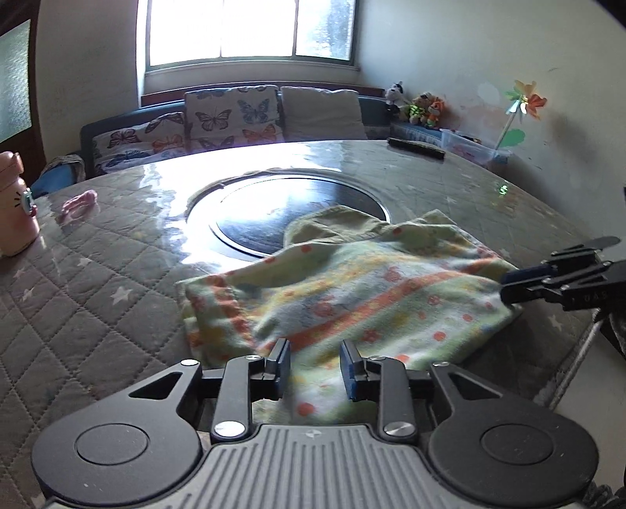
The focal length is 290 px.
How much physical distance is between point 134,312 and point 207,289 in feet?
0.265

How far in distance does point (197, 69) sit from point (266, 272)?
8.577ft

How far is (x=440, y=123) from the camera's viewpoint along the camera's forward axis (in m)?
1.876

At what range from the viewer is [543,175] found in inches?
50.06

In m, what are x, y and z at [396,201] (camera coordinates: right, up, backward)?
(0.123, 0.112, -0.416)

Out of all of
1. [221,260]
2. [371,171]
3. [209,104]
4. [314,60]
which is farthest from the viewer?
[314,60]

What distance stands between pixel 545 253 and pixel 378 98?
2.209 metres

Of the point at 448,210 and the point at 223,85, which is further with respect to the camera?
the point at 223,85

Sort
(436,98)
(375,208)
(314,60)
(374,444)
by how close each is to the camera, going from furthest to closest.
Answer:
(314,60) → (436,98) → (375,208) → (374,444)

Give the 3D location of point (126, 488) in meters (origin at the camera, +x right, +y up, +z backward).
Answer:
(-0.033, -0.037, -0.032)

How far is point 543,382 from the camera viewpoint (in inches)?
6.75

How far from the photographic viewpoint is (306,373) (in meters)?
0.164

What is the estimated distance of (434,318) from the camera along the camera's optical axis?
198 mm

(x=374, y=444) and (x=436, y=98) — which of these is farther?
(x=436, y=98)

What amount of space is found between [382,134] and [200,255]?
224.4 centimetres

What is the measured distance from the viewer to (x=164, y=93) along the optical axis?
160.0 centimetres

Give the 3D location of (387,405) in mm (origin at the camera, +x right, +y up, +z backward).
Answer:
(20, -35, -72)

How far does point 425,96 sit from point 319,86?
966 mm

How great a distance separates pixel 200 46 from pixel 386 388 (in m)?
2.943

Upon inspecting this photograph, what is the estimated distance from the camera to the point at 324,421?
130 millimetres

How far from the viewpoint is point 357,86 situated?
2.262 meters

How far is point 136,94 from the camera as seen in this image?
137.2 cm
